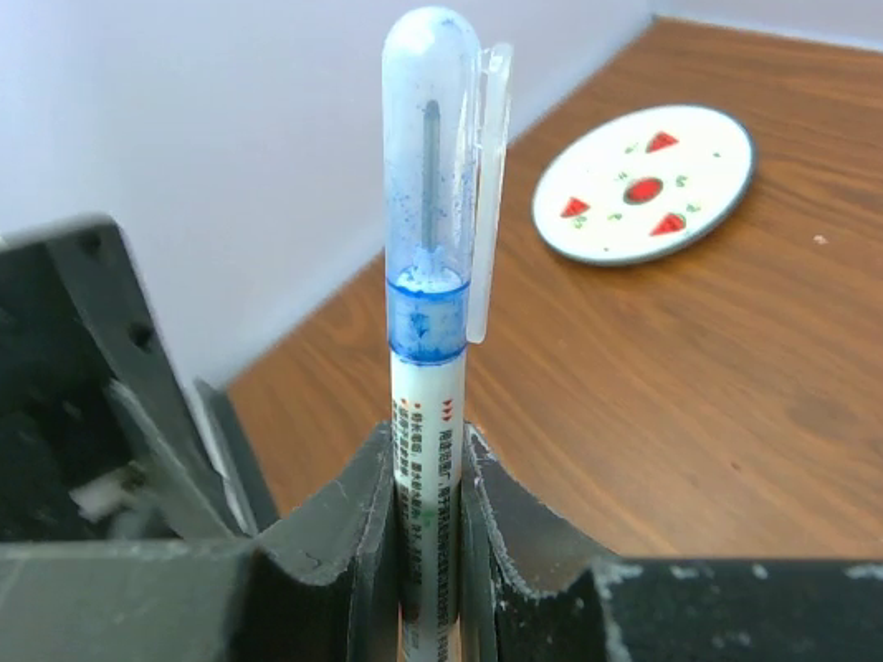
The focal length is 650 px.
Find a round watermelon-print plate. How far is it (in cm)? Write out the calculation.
Pixel: (650, 181)
Opposite edges: (538, 228), (751, 142)
Size in pixels = √((751 - 538)² + (228 - 142)²) = 230 px
Physical size ≈ 20.5 cm
Depth = focal length × physical size / size in pixels = 650 × 20.5 / 230 = 57.9 cm
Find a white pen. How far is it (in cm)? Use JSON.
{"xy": [434, 62], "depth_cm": 7.0}
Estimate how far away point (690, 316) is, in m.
0.522
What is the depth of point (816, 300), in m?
0.478
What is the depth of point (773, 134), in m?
0.597
